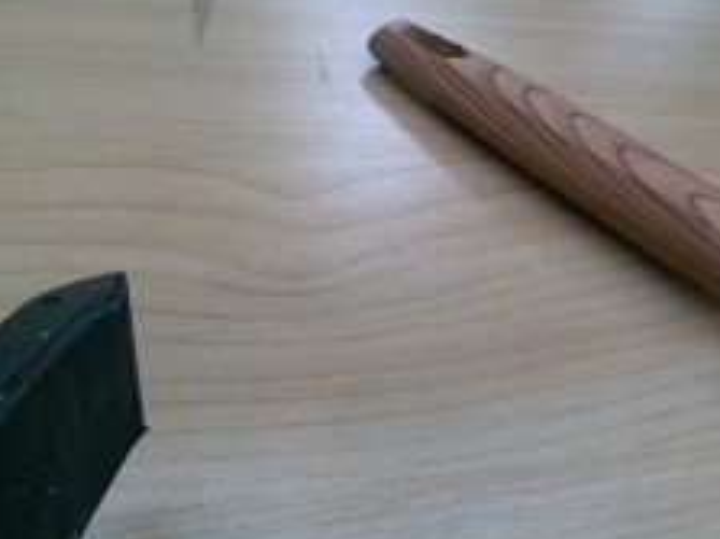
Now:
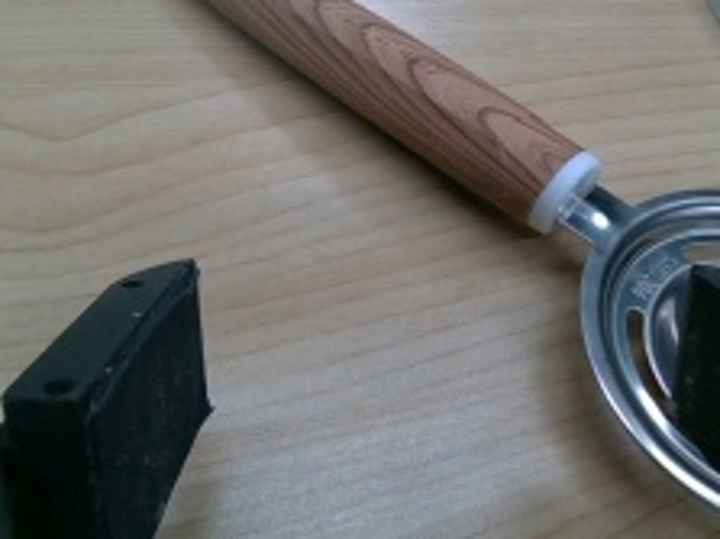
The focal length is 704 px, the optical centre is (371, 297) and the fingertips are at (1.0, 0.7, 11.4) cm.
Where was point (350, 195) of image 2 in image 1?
[559, 263]
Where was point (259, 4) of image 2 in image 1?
[469, 91]
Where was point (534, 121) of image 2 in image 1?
out of view
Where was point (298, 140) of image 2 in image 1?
[504, 212]
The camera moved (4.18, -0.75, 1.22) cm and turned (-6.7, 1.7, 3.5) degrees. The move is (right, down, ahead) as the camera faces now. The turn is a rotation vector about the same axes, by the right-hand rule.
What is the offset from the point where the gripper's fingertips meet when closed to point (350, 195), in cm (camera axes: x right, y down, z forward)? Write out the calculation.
Match in image 1: (559, 263)
Lens distortion: small
Without the rotation = (559, 263) rotated by (6.7, -1.7, -3.5) degrees = (534, 169)
Disparity in x = 534 − 350 = 184 px
Pixels from centre = 534 − 371 = 163 px
Depth = (focal length × move right − pixels from centre × move ahead) / disparity = (704 × 4.18 − 163 × 1.22) / 184 = (2942.72 − 198.86) / 184 = 2743.86 / 184 = 14.9 cm
Right of the camera = (x − centre x) × depth / focal length = (350 − 371) × 14.9 / 704 = -0.4 cm
Down from the camera = (y − centre y) × depth / focal length = (195 − 297) × 14.9 / 704 = -2.2 cm
From the fingertips = (right, down, depth) − fingertips = (-0.4, -2.2, 14.9) − (1.0, 0.7, 11.4) = (-1.4, -2.9, 3.5) cm
Between the fingers? no
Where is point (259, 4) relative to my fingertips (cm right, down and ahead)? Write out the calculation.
Match in image 1: (469, 91)
Lens distortion: small
Without the rotation = (469, 91) rotated by (6.7, -1.7, -3.5) degrees = (436, -6)
Disparity in x = 436 − 259 = 177 px
Pixels from centre = 436 − 371 = 65 px
Depth = (focal length × move right − pixels from centre × move ahead) / disparity = (704 × 4.18 − 65 × 1.22) / 177 = (2942.72 − 79.3) / 177 = 2863.42 / 177 = 16.2 cm
Right of the camera = (x − centre x) × depth / focal length = (259 − 371) × 16.2 / 704 = -2.6 cm
Down from the camera = (y − centre y) × depth / focal length = (4 − 297) × 16.2 / 704 = -6.7 cm
From the fingertips = (right, down, depth) − fingertips = (-2.6, -6.7, 16.2) − (1.0, 0.7, 11.4) = (-3.6, -7.4, 4.8) cm
Between the fingers? no
